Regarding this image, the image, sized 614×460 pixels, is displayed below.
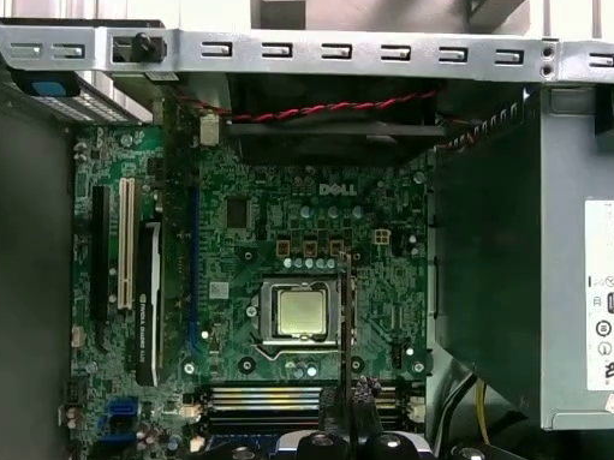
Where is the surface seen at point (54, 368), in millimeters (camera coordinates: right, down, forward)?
(-163, 89, 310)

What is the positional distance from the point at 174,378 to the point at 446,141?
0.798 ft

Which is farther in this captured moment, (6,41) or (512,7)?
(512,7)

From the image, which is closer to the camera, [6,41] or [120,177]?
[6,41]

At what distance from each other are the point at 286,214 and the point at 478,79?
0.18m

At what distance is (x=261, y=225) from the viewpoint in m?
0.33

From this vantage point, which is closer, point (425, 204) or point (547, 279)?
point (547, 279)

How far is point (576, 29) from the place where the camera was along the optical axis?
0.35 meters

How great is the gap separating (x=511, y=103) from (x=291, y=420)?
9.59 inches

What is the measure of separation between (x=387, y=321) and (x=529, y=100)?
0.598 ft

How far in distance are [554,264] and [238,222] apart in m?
0.20

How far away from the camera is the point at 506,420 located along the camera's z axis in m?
0.34

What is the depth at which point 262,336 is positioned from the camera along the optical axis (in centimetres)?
32.6

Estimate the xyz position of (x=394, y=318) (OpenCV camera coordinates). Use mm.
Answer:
(61, 62, 333)

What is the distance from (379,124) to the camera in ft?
0.62

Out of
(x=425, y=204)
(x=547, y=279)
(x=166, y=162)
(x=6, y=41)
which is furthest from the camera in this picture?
(x=425, y=204)

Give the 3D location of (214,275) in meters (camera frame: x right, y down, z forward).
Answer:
(-0.064, 0.031, 0.330)

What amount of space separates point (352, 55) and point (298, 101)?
2.9cm

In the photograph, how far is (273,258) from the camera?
33.1cm

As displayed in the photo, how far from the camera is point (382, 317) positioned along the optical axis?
33.3cm

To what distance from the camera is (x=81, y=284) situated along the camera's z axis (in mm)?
326

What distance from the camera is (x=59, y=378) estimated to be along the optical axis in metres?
0.32

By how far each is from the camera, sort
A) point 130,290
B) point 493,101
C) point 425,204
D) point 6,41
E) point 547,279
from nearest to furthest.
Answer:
point 6,41
point 547,279
point 493,101
point 130,290
point 425,204
